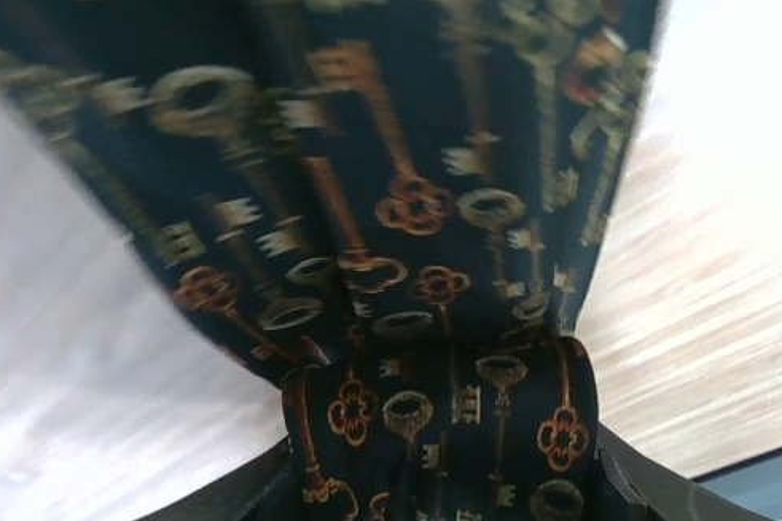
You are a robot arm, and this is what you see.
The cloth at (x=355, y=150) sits 81 millimeters from the gripper's fingertips.
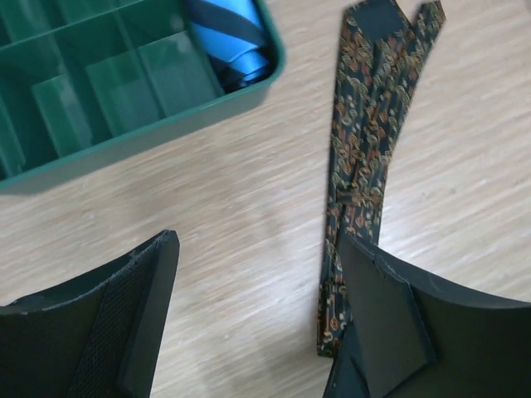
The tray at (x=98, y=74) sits 304 millimeters from the gripper's fingertips.
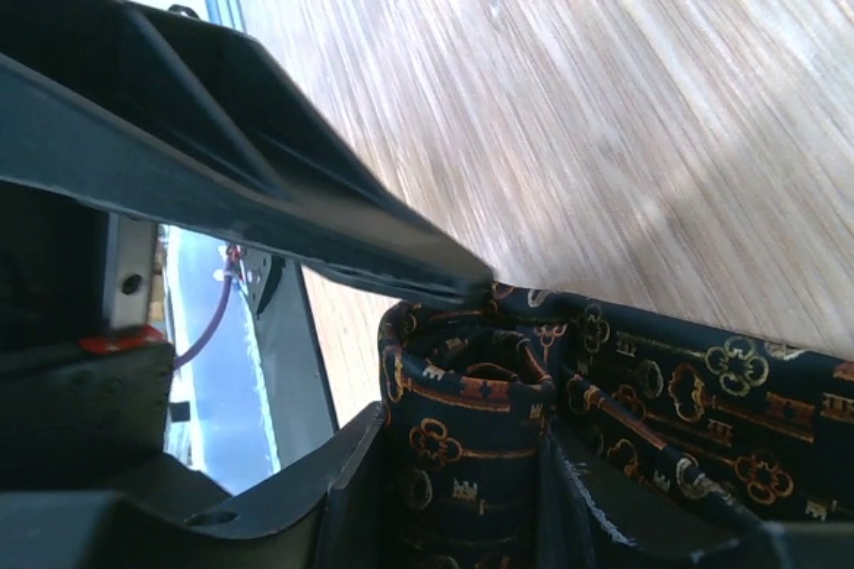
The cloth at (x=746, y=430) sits 70 millimeters from the gripper's fingertips.
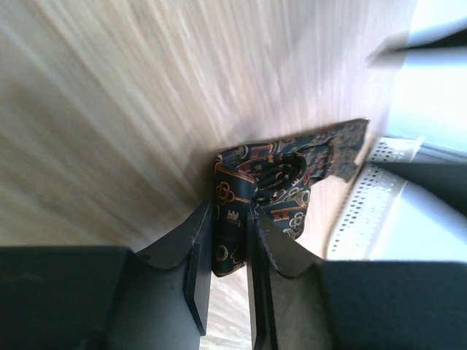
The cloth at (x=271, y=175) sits 42 millimeters from the gripper's fingertips.
